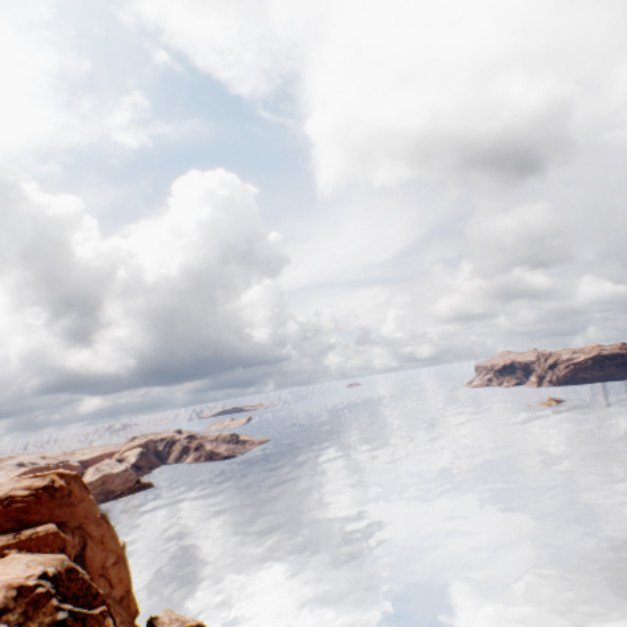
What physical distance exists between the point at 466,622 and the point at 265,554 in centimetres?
3335

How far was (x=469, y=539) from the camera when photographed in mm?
54255

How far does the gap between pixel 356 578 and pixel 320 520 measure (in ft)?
72.8

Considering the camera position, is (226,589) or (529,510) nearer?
(226,589)

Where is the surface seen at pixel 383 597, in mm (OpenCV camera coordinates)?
(7982, 31986, 45197)

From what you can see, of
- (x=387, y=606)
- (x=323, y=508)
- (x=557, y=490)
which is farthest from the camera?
(x=323, y=508)

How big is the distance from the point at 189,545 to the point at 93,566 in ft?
88.7

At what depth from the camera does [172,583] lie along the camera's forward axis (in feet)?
194

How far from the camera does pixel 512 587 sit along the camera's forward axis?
41.9m

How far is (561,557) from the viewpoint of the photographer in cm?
4565

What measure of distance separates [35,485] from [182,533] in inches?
1493

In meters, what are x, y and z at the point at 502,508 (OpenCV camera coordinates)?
(29.74, 30.69, 62.16)

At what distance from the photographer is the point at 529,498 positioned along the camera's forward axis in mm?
63684

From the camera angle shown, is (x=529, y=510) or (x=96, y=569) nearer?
(x=96, y=569)

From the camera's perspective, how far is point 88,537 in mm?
49655

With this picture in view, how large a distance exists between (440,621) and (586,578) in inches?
651

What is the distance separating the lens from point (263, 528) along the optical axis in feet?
241

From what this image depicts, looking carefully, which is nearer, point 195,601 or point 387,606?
point 387,606

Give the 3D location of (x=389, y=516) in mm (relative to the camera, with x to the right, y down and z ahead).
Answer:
(12988, 34054, 67817)

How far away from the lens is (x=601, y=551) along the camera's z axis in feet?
148

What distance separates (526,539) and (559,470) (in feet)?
93.0

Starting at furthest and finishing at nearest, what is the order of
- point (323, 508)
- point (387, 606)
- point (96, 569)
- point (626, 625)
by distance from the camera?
1. point (323, 508)
2. point (96, 569)
3. point (387, 606)
4. point (626, 625)

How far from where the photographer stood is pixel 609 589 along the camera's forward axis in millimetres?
38455
